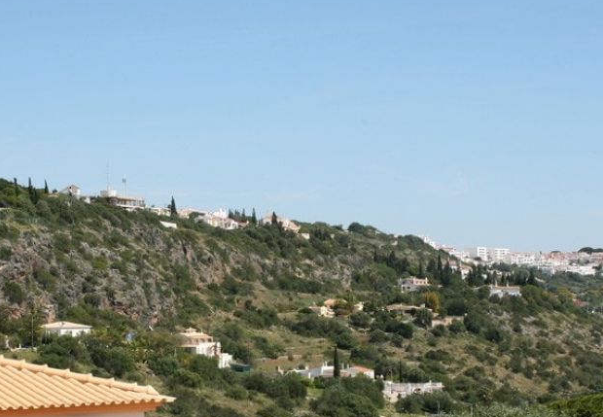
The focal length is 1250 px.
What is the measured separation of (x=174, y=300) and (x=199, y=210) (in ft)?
42.8

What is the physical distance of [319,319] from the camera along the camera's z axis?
4185cm

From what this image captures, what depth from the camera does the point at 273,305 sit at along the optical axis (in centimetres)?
4292

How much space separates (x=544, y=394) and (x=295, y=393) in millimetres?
6730

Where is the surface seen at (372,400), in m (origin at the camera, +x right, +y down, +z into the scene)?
(1.84, 4.95, 31.78)

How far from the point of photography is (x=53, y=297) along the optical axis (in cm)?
3607

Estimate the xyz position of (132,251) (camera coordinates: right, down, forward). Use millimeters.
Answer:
(-5560, 1412, 40976)

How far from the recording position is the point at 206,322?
3922 centimetres

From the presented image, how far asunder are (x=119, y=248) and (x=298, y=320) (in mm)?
6435

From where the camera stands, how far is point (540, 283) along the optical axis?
40431mm

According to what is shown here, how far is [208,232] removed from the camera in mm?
46397

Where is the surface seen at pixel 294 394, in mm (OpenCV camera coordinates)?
(-188, 4780, 31828)

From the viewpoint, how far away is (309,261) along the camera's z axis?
156ft

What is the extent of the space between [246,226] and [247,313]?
27.5ft

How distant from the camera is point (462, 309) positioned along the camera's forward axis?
1648 inches

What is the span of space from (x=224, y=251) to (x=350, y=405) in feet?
47.9

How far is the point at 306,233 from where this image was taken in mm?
50881
